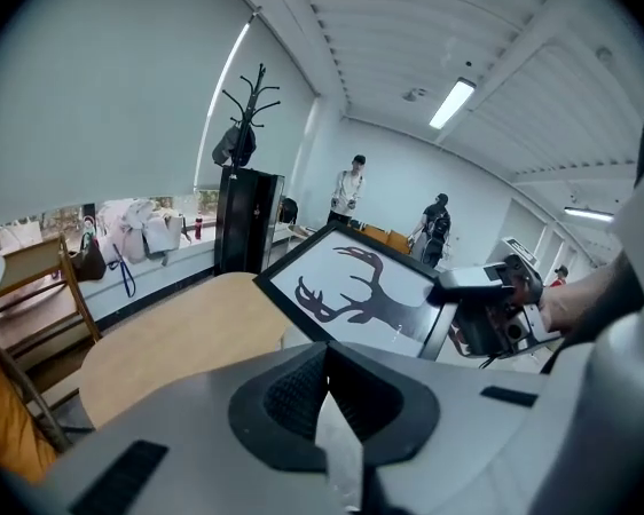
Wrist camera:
[request] Looking at this photo, is the point at column 291, row 159 or the point at column 358, row 208 farther from where the picture was taken?
[reply] The point at column 358, row 208.
[request] Can you tell how far the point at column 481, row 228 is from the camera in m? A rough figure will do.
[reply] 2.8 meters.
[request] The point at column 181, row 155 is less than 2 meters from camera, true? Reply YES or NO.
[reply] YES.
